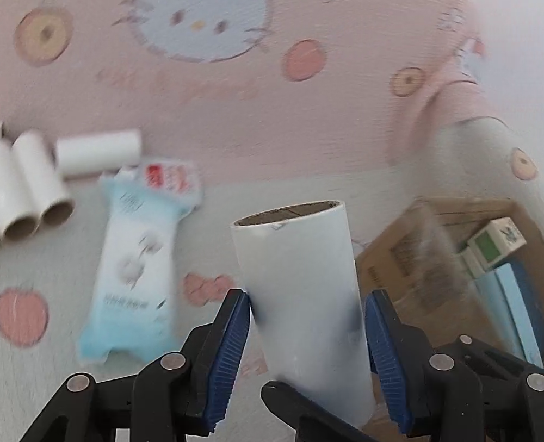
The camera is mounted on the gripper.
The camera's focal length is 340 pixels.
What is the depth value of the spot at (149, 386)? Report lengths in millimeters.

I'd say 72 mm.

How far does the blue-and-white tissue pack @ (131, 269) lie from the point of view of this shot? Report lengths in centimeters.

It's roughly 27.0 cm from the lens.

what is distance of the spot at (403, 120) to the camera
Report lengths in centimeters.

It's roughly 55.2 cm from the lens.

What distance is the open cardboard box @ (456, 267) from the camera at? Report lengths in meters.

0.212 m, roughly.

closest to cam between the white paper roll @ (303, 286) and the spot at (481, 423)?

The spot at (481, 423) is the nearer one.

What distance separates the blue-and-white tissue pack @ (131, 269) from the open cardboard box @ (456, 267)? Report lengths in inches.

About 10.2 in apart.

